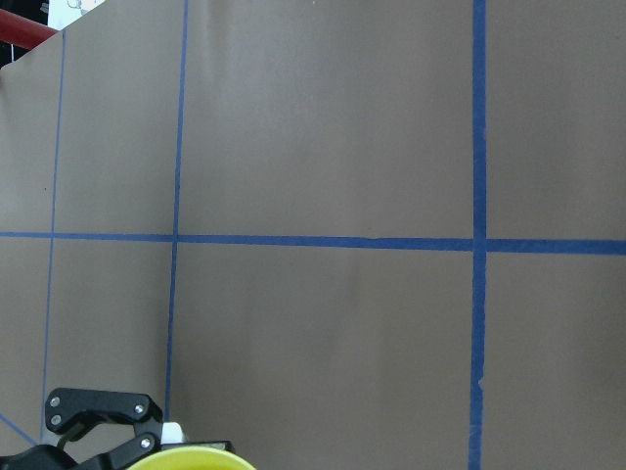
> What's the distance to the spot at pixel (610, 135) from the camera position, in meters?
0.29 m
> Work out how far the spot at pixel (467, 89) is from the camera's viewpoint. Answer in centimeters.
36 cm
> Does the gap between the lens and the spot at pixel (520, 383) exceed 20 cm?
yes
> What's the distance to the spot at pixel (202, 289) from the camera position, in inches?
22 in
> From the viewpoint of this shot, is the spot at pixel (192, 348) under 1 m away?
yes
